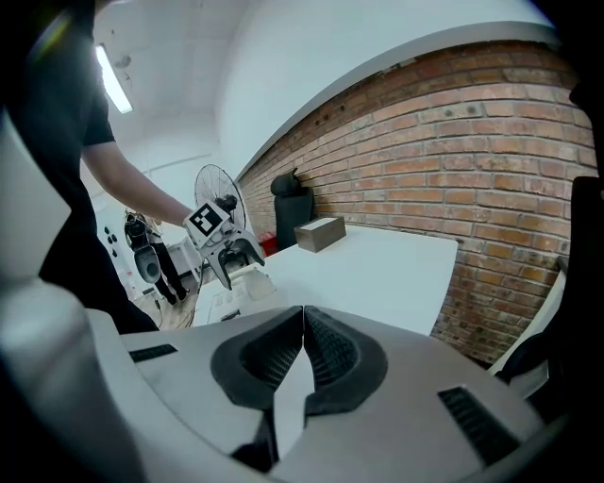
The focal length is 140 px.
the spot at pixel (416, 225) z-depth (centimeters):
52.1
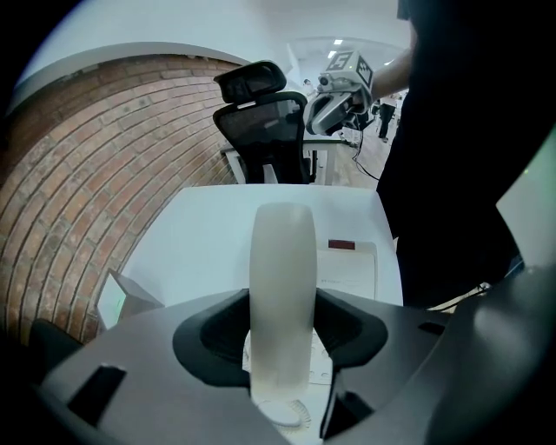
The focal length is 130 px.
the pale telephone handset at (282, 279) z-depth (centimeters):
8.3
